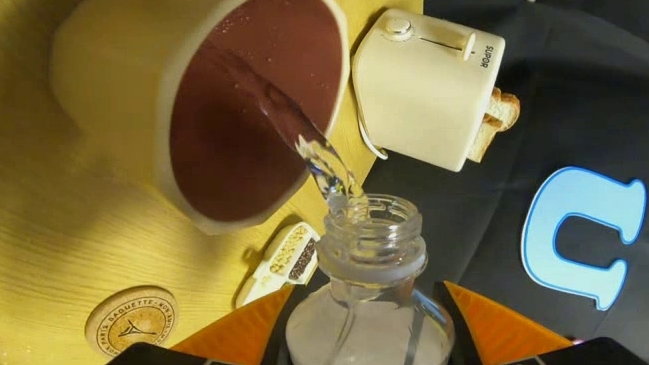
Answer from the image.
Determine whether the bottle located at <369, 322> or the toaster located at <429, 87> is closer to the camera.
The bottle is the nearer one.
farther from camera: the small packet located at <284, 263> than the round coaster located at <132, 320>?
Yes
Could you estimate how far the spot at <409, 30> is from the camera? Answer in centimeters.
Its depth is about 31.2 centimeters.
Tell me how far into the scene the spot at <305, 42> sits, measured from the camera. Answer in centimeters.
Approximately 9.6 centimeters.
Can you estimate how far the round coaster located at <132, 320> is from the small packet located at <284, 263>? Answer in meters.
Around 0.206 meters.
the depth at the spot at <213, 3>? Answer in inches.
Close to 1.9 inches.
